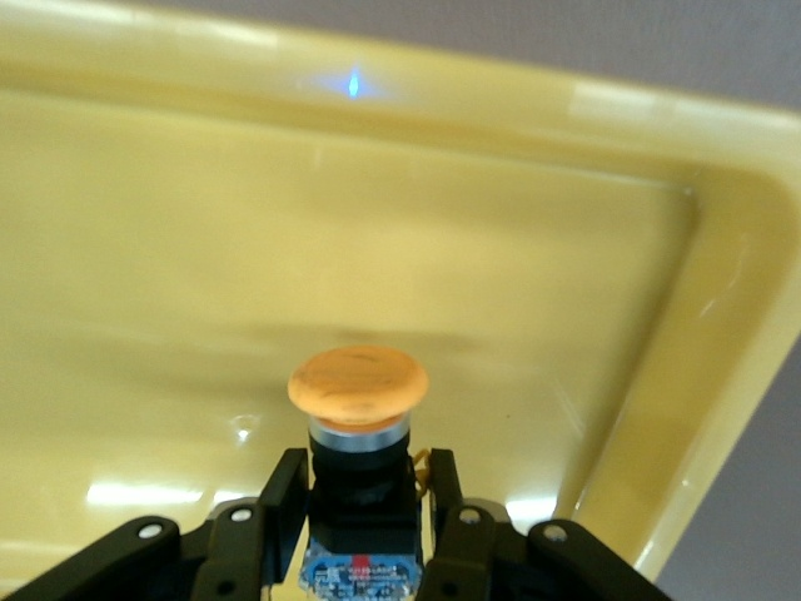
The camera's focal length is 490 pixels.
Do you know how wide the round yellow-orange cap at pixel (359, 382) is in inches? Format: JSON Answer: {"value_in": 1.6}
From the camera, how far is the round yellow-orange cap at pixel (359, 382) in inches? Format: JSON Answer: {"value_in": 5.6}
